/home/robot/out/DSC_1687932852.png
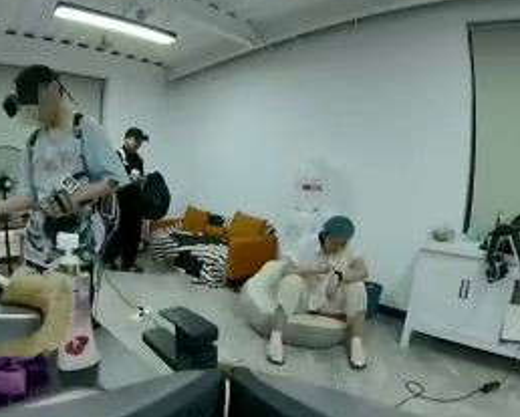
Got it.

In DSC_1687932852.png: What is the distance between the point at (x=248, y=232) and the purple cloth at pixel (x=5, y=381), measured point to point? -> 3.17 m
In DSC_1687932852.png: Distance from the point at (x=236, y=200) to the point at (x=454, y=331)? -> 2.75 m
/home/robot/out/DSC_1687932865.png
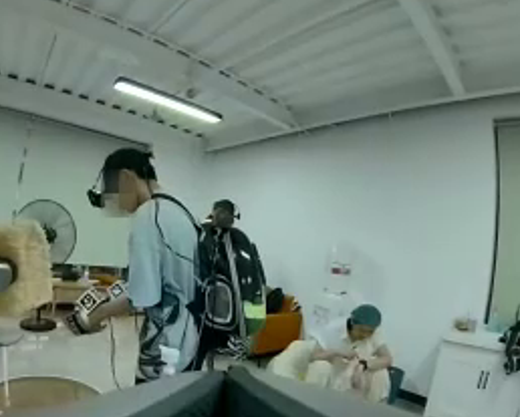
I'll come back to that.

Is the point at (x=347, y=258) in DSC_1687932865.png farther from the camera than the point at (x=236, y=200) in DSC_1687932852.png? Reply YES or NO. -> NO
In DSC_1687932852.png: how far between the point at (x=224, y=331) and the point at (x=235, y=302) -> 0.55 m
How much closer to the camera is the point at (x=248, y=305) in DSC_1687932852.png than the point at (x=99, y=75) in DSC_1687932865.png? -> 0.81 m
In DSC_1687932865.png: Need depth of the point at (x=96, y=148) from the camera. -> 4.19 m
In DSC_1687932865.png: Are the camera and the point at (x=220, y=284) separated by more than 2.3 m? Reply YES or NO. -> NO
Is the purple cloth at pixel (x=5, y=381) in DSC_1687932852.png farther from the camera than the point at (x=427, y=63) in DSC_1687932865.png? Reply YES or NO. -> NO
